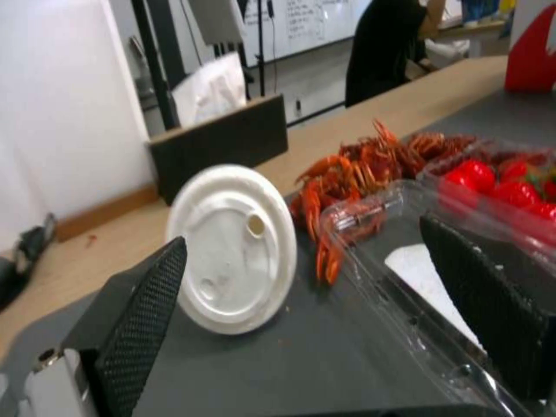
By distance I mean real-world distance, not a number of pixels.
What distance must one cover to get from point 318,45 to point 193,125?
240.3 cm

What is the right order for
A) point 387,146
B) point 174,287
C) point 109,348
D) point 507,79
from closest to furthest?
point 109,348, point 174,287, point 387,146, point 507,79

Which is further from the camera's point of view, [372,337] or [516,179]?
[516,179]

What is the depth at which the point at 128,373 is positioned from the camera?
7.6cm

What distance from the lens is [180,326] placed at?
0.225 m

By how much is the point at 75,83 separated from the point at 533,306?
19.95 inches

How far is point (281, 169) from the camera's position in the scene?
18.03 inches

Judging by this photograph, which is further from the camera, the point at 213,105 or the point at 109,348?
the point at 213,105

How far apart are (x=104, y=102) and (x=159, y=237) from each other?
19.2 cm

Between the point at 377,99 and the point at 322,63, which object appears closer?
the point at 377,99

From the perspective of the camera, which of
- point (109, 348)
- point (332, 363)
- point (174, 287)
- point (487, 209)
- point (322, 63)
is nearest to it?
point (109, 348)

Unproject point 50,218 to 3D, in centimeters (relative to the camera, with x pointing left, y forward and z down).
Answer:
(34.6, 42.6, 0.8)

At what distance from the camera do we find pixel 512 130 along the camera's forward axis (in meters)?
0.361

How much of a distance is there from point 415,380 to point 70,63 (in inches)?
19.34

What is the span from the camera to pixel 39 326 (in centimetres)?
27.0

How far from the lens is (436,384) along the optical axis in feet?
0.472

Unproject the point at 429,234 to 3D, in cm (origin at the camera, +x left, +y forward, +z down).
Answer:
(-6.1, 11.3, 0.7)

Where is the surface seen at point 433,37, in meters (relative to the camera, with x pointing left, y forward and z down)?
(-0.841, 1.511, -0.704)

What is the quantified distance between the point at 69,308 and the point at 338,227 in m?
0.273

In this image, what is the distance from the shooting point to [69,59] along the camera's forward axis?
39.1cm

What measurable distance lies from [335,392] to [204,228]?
0.105 metres

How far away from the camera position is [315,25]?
247.8 centimetres

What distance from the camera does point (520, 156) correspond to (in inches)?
9.90
